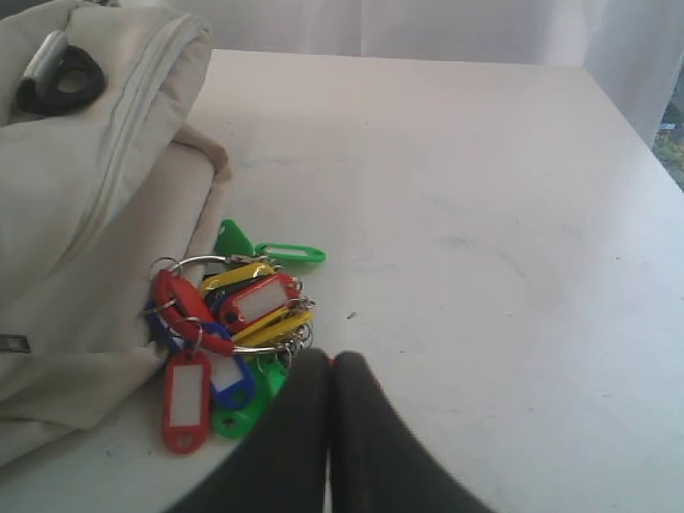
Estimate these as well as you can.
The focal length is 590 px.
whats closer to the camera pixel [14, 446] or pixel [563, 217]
pixel [14, 446]
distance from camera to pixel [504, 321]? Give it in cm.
35.4 cm
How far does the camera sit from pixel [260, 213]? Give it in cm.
43.1 cm
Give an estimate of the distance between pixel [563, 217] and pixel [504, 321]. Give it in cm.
13.0 cm
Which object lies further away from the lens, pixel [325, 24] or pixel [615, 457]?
pixel [325, 24]
